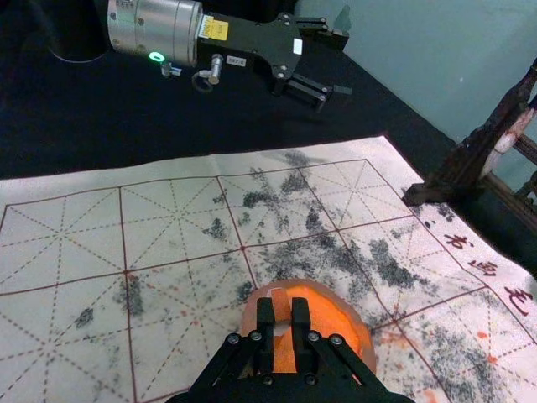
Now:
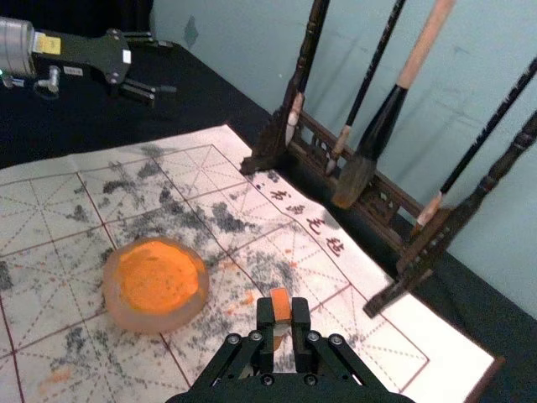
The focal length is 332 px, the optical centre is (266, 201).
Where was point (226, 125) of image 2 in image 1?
[383, 137]
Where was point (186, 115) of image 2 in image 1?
[335, 119]
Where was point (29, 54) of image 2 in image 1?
[195, 40]
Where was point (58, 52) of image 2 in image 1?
[224, 38]
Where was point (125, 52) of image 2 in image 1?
[296, 41]
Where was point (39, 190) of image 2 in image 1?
[177, 193]
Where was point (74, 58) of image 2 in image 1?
[240, 46]
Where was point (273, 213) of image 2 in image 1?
[451, 268]
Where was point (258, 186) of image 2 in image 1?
[427, 224]
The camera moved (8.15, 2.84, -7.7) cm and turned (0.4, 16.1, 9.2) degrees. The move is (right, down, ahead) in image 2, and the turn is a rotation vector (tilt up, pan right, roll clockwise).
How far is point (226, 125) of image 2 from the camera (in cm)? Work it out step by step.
Match in image 1: (383, 137)
Lens distortion: small
Corrected for the turn = (383, 137) rotated by (-0.4, -16.1, -9.2) degrees = (275, 133)
Parallax in x = 275 - 226 = 49 px
Pixels from centre = 275 - 266 = 9 px
Depth = (focal length * move right - pixels from centre * move ahead) / parallax = (332 * 8.15 - 9 * (-7.7)) / 49 = (2705.8 - (-69.3)) / 49 = 2775.1 / 49 = 56.6 cm
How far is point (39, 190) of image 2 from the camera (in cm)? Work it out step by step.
Match in image 1: (177, 193)
Lens distortion: small
Corrected for the turn = (177, 193) rotated by (-0.4, -16.1, -9.2) degrees = (66, 219)
Parallax in y = 219 - 190 = 29 px
Pixels from centre = 219 - 201 = 18 px
Depth = (focal length * move down - pixels from centre * move ahead) / parallax = (332 * 2.84 - 18 * (-7.7)) / 29 = (942.88 - (-138.6)) / 29 = 1081.48 / 29 = 37.3 cm
